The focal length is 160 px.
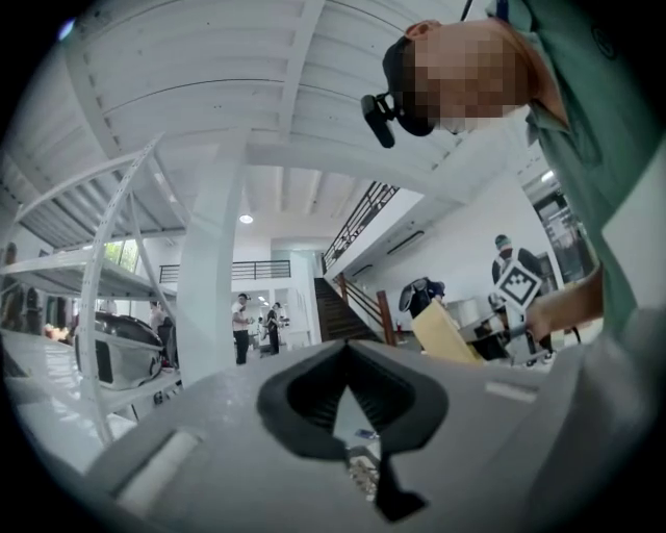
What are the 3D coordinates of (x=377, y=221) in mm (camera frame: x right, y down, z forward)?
(772, -961, 3152)

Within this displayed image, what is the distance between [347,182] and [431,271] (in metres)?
4.587

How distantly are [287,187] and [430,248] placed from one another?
5.473 meters

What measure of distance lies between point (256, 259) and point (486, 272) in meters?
7.164

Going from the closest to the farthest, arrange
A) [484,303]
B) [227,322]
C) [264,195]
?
[227,322]
[484,303]
[264,195]

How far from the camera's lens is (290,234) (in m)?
6.845

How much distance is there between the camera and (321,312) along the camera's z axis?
2638 mm

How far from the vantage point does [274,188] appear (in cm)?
556.2

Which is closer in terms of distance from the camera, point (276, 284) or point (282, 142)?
point (282, 142)

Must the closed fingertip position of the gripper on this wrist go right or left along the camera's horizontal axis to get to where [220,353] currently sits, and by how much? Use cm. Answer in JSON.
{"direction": "left", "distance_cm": 54.2}

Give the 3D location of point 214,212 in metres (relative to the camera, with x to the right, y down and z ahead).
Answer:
(-0.705, -0.307, 0.723)

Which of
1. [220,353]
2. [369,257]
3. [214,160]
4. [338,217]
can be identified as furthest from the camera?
[338,217]

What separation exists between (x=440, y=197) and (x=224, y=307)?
3346mm

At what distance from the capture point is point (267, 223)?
260.46 inches

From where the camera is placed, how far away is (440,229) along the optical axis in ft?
10.074

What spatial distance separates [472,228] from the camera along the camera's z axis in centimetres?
243.7

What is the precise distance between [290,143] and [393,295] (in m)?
4.309

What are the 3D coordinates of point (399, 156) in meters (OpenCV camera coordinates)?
(0.719, -1.354, 1.624)

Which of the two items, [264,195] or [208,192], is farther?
[264,195]

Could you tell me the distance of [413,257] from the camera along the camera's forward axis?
149.02 inches

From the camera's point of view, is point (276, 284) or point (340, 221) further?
point (340, 221)

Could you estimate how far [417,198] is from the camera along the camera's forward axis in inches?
84.96

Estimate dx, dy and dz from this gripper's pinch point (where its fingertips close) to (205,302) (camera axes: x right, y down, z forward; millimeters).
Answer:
(-621, 107, 471)

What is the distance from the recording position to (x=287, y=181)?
536.3cm

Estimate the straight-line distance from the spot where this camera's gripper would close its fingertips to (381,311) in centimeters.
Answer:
320.7

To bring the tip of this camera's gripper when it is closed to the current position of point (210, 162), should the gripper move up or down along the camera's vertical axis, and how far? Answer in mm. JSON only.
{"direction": "up", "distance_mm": 804}

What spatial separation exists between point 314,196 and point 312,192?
0.229 m
